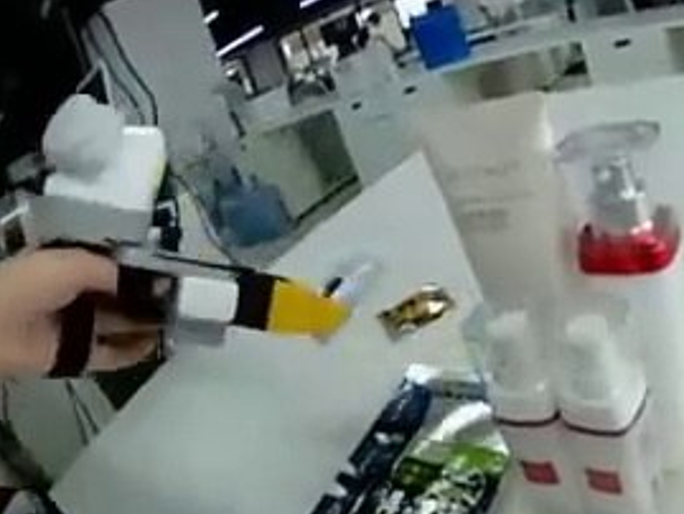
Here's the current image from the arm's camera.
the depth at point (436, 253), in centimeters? 56.8
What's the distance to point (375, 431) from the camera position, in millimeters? 342
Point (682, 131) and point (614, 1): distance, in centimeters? 346.0
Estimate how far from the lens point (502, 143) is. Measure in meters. 0.194
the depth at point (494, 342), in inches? 7.1
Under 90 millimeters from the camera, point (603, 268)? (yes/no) no
